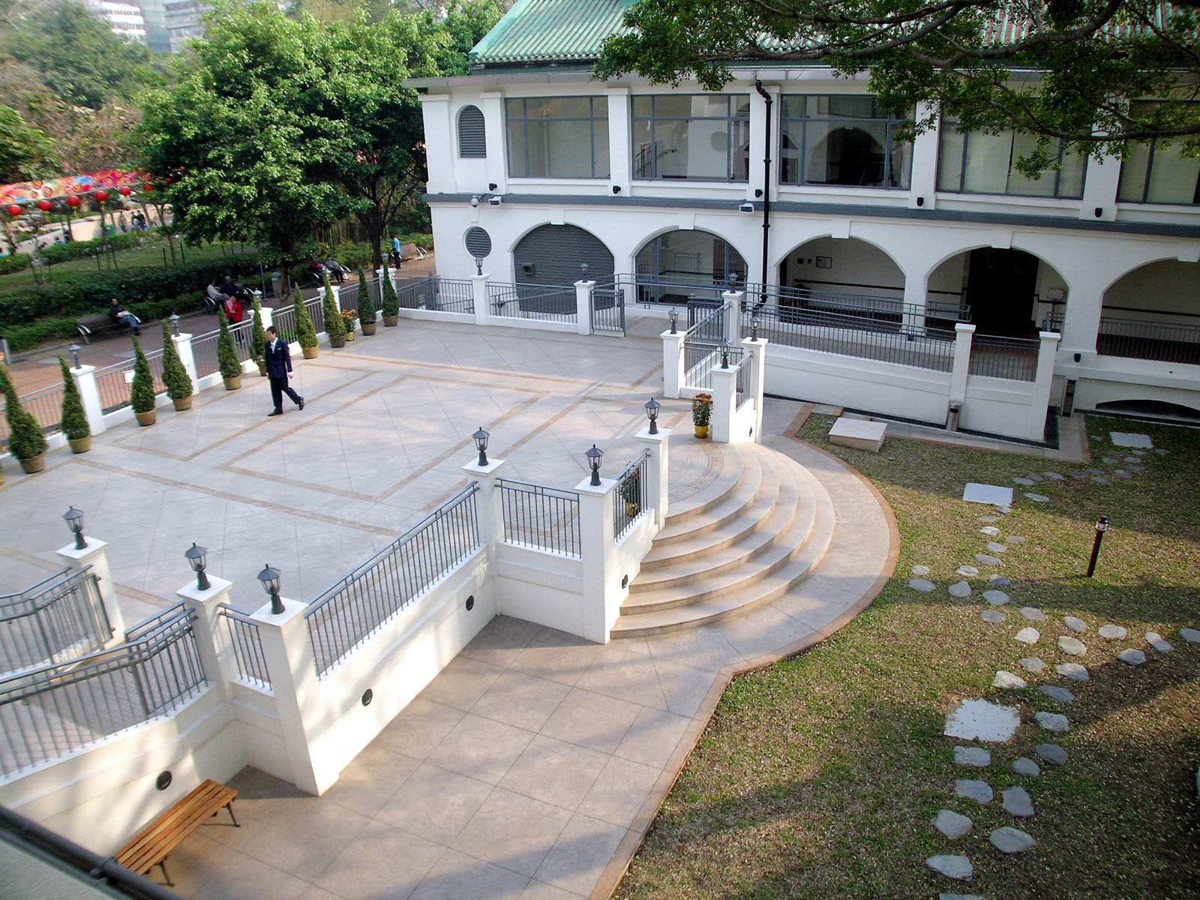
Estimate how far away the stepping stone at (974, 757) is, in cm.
943.8
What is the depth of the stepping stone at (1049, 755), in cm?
946.9
